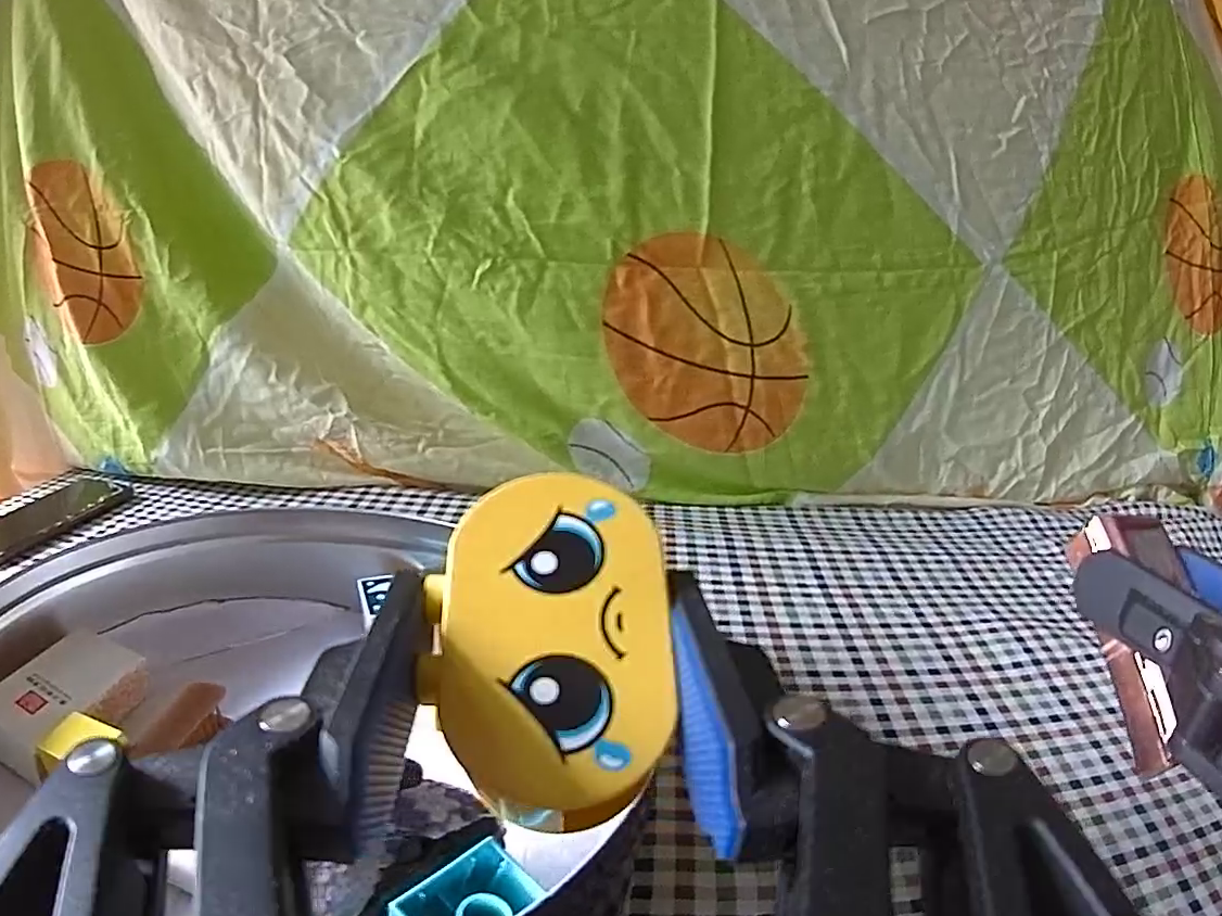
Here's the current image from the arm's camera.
In comparison with the round metal tray at pixel 285,572, is the yellow crying-face toy positioned left or right in the photo?
right
Looking at the gripper camera image, is the yellow crying-face toy narrower than 7 centimetres?
Yes.
In terms of distance from the camera, is the yellow crying-face toy closer or farther than the round metal tray at pixel 285,572?
closer
